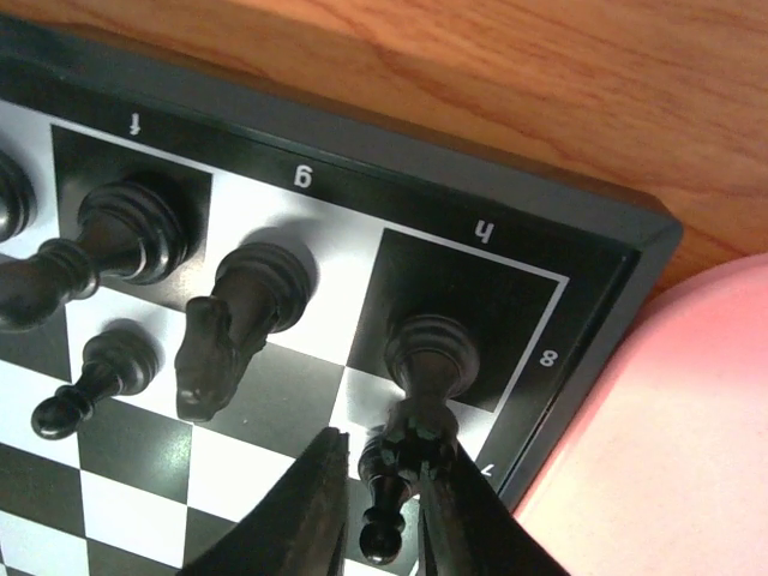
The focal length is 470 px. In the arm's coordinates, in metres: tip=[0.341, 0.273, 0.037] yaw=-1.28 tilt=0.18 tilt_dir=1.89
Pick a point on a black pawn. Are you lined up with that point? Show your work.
Black pawn: at (121, 360)
Spot straight below the gripper: (395, 429)
Gap right in the image ≈ -0.058 m
Gap up in the image ≈ 0.016 m
Image right, in the arm's axes = (cos(yaw), sin(yaw)) = (cos(-1.28), sin(-1.28)) = (0.287, -0.958)
Image up, in the arm's axes = (-sin(yaw), cos(yaw)) = (0.958, 0.287)
Move = gap right * image right + gap up * image up = -0.058 * (0.287, -0.958) + 0.016 * (0.958, 0.287) = (-0.001, 0.060) m
Goal = tip + move = (0.341, 0.273) + (-0.001, 0.060) = (0.340, 0.333) m
Length of the move = sqrt((-0.001)^2 + 0.060^2) = 0.060 m
Lined up (within 0.02 m)? 0.060 >= 0.02, so no
